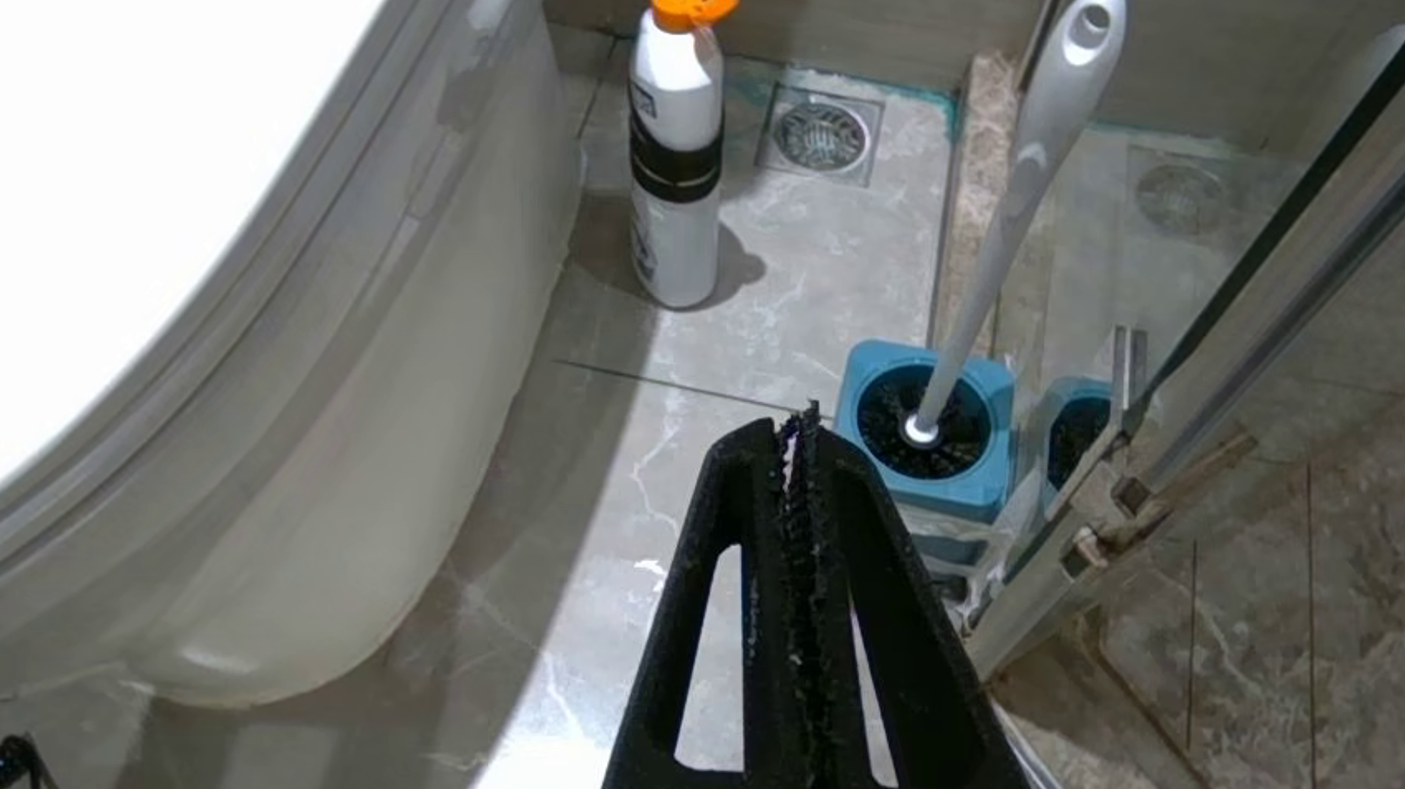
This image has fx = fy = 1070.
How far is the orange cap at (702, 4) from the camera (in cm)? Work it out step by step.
True size ≈ 4.9 cm
Opposite edges: (652, 4), (737, 4)
Size in pixels = 737 - 652 = 85 px
Depth = focal length · true size / size in pixels = 1070 · 4.9 / 85 = 61.7 cm
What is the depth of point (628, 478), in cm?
74.5
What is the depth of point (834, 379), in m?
0.773
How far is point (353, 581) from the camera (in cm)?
62.6
